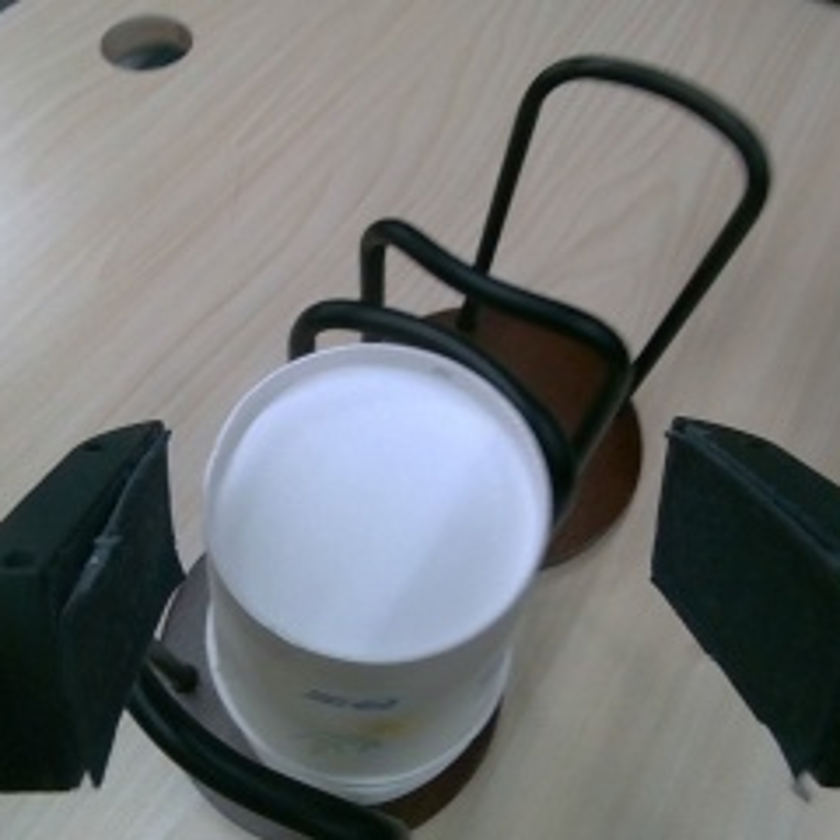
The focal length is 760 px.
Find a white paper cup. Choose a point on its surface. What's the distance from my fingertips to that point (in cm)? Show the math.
Where the fingertips would meet: pixel (408, 470), depth ≈ 11.4 cm
White paper cup: pixel (376, 481), depth ≈ 13.1 cm
Forward = object depth − fingertip depth = 13.1 − 11.4 = 1.7 cm
Right of the fingertips ≈ -0.4 cm
Down from the fingertips ≈ 0.3 cm
Distance = √(forward² + right² + down²) = √(1.7² + (-0.4)² + 0.3²) = 1.8 cm
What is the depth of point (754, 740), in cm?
23.5
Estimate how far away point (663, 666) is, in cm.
24.6
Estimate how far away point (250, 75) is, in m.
0.392
